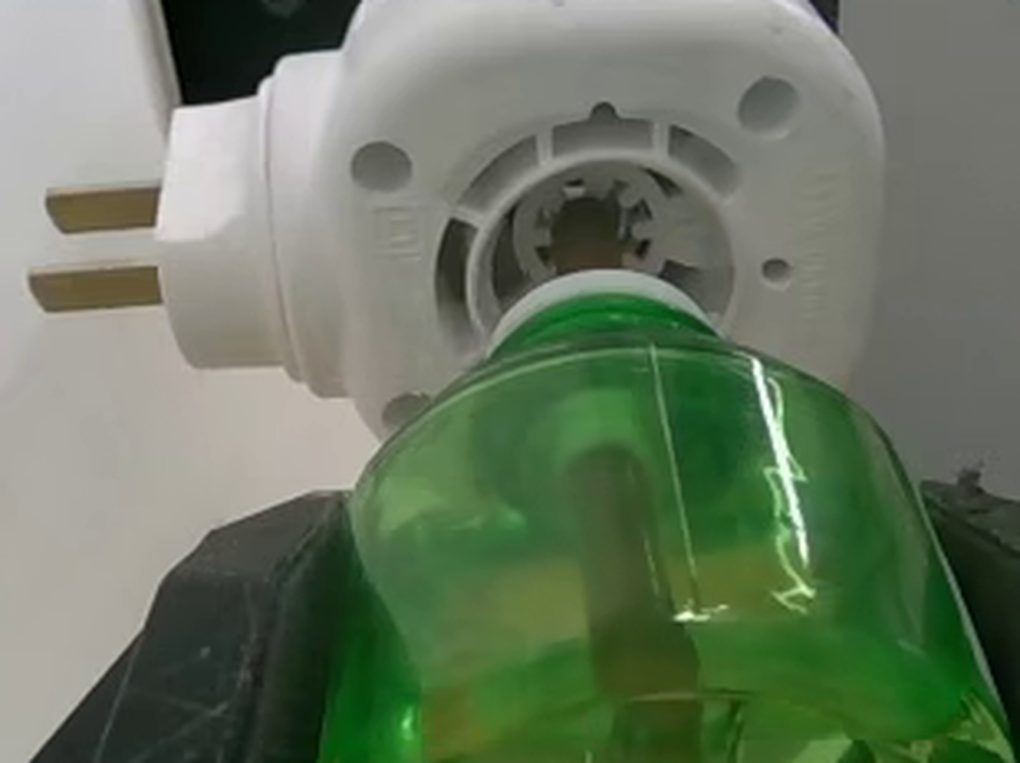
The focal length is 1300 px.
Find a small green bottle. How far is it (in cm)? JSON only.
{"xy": [669, 738], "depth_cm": 7.3}
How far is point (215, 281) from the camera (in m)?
0.129
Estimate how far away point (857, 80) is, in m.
0.117
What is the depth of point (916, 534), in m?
0.081
